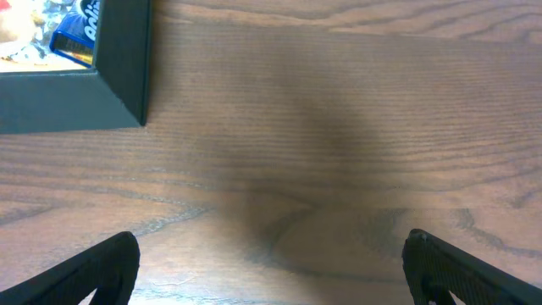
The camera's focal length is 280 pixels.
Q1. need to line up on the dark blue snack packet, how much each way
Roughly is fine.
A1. Left 13 centimeters, up 7 centimeters

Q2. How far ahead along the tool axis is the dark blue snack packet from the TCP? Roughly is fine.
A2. 13 centimeters

